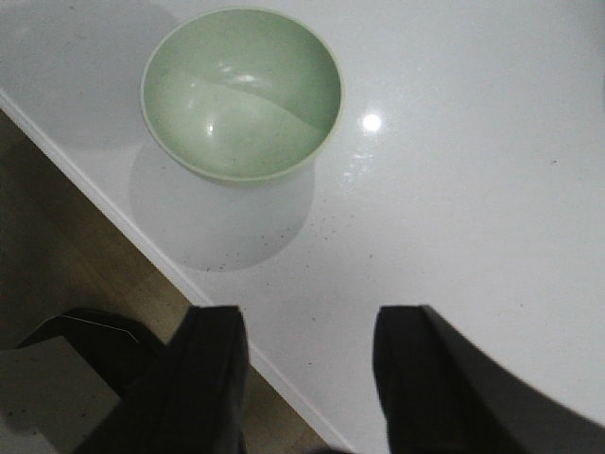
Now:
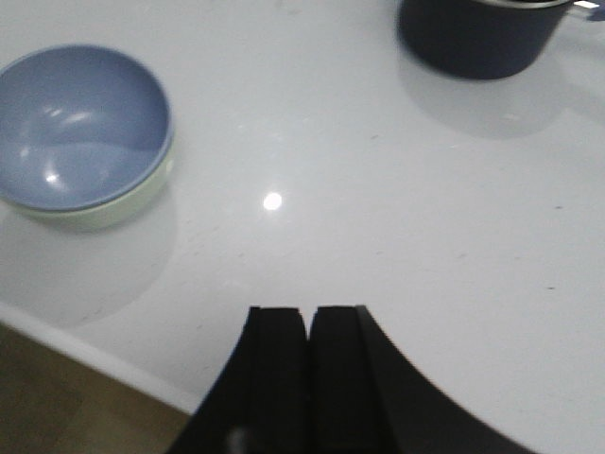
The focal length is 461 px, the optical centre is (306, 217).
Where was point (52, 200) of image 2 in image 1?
[202, 139]
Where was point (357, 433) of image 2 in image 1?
on the gripper
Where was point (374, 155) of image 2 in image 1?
[546, 186]
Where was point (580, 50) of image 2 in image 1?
out of view
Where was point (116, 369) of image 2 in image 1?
hidden
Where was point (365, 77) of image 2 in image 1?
[564, 82]
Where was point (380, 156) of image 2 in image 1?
[552, 189]
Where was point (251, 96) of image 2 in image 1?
[427, 68]
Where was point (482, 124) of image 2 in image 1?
out of view
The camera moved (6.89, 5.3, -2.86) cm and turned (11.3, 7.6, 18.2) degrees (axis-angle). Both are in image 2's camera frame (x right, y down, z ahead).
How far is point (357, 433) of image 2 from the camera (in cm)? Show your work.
Same point in image 1: it moves with the camera, so can't triangulate
Depth by eye ≈ 7.5 cm
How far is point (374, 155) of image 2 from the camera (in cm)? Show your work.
Same point in image 1: (546, 186)
Lens distortion: small
Without the rotation = (546, 186) rotated by (-11.3, -7.6, -18.2) degrees = (466, 215)
Parallax in x = 466 - 374 = 92 px
Pixels from centre = 466 - 306 = 160 px
Depth = (focal length · move right - pixels from centre · move ahead) / parallax = (461 · 6.89 - 160 · (-2.86)) / 92 = (3176.29 - (-457.6)) / 92 = 3633.89 / 92 = 39.5 cm
